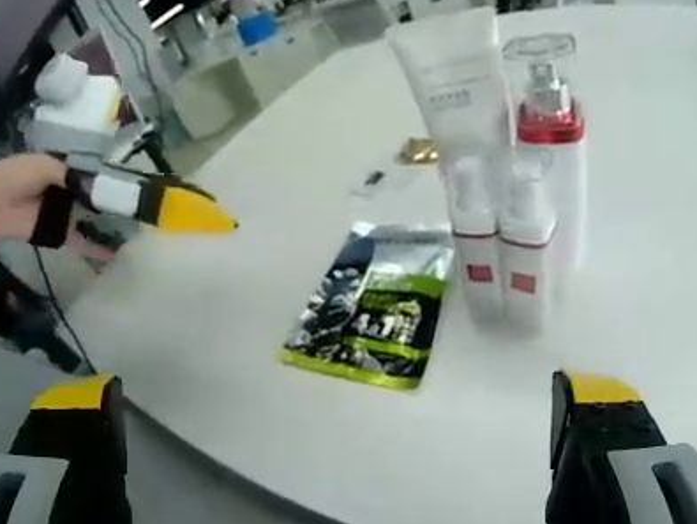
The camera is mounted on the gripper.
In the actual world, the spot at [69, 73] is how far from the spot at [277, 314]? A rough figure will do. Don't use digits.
Two hundred sixty-four millimetres
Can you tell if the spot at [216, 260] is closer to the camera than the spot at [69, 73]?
No
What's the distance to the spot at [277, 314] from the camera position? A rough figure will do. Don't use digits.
Three hundred twenty-six millimetres
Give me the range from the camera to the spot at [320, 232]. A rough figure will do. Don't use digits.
Three hundred ninety-four millimetres
